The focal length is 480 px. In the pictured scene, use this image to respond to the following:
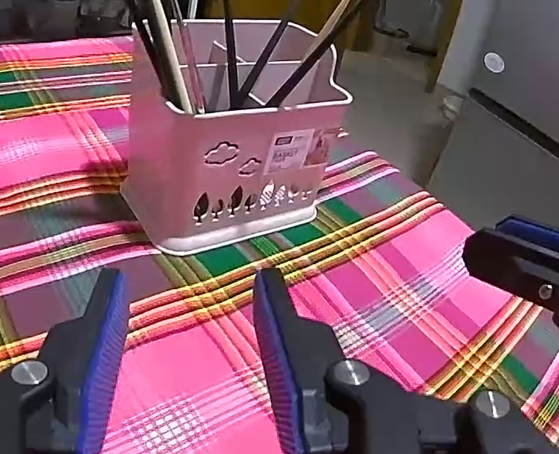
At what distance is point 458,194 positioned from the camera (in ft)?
4.17

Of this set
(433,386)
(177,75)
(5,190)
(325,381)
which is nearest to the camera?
(325,381)

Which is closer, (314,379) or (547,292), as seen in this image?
(314,379)

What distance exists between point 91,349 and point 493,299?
367 millimetres

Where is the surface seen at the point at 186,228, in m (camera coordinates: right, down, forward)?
(-0.064, 0.002, 0.325)

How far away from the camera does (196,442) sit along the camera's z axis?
228mm

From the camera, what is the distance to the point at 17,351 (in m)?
0.23

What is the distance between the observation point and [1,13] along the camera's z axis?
4.101ft

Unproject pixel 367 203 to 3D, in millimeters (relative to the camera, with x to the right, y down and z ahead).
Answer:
(82, -20, 439)

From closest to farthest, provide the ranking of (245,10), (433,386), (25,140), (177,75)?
(177,75) < (433,386) < (25,140) < (245,10)

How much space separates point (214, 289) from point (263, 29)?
21.2 centimetres

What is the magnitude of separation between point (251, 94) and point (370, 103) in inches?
94.65

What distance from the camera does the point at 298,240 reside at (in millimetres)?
377

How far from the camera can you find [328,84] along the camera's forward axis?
36.2cm

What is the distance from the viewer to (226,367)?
10.62 inches

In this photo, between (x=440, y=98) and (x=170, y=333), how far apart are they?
3.06 metres

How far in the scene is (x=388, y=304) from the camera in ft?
1.14

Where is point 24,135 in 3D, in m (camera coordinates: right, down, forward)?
(-0.232, -0.081, 0.386)

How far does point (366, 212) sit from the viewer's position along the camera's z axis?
1.402 ft

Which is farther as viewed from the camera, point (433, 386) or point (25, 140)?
point (25, 140)

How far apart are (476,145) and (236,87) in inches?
40.70

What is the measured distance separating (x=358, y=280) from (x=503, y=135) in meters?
0.94

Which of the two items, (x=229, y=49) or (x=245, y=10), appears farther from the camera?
(x=245, y=10)
